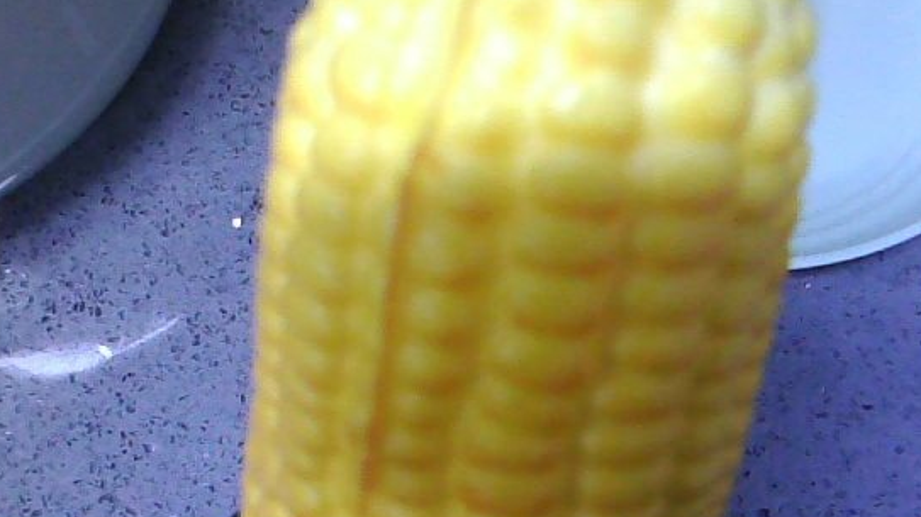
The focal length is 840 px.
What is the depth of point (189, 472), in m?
0.239
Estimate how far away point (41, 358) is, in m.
0.249
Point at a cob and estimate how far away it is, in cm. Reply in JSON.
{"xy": [533, 187], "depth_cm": 6.1}
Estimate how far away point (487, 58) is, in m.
0.060
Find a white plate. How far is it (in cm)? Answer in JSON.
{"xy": [903, 131], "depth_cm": 25.9}
